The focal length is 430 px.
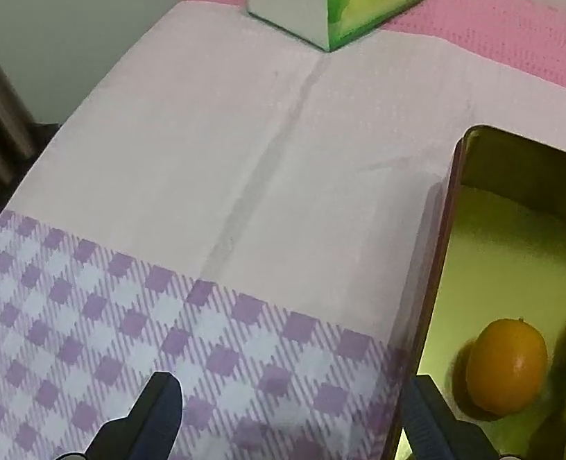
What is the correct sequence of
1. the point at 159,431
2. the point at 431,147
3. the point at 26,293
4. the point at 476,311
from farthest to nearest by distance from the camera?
the point at 431,147 > the point at 26,293 > the point at 476,311 > the point at 159,431

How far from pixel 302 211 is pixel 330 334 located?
0.068 metres

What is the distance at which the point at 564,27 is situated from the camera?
0.323 metres

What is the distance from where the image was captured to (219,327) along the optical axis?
0.192m

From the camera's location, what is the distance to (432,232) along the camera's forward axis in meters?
0.212

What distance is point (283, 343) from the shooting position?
0.186 m

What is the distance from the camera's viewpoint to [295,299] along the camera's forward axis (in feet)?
0.646

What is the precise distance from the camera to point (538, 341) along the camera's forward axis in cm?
15.0

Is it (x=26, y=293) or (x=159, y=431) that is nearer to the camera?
(x=159, y=431)

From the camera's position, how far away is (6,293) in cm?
21.0

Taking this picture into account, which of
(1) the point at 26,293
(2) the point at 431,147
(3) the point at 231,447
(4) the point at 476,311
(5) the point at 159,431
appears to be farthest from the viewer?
(2) the point at 431,147

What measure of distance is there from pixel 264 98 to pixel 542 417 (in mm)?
246

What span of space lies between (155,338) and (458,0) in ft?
1.259

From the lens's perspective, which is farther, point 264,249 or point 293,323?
point 264,249

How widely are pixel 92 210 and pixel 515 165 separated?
0.237 meters

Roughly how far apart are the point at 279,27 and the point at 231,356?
0.260 m

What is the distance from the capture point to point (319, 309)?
19.4 cm

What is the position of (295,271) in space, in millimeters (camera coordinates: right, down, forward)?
(6, 20, 204)

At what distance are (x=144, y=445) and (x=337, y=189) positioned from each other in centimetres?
17.3

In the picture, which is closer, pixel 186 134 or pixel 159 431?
pixel 159 431

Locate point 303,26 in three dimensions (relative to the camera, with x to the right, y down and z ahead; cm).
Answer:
(1.5, -15.4, 29.7)

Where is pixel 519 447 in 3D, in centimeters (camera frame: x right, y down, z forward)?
(10.8, 9.6, 15.3)

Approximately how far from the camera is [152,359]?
0.615 ft
